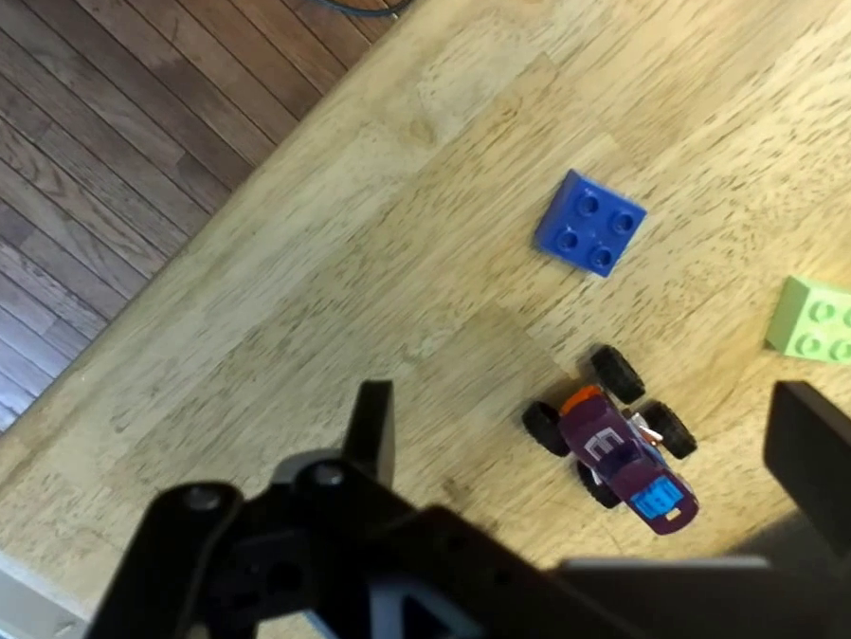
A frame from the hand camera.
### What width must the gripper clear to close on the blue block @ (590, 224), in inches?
roughly 1.4 inches

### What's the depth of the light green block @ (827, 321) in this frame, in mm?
roughly 295 millimeters

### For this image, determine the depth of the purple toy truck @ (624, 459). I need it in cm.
roughly 29.5 centimeters

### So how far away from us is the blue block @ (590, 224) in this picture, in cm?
roughly 28.0 centimeters

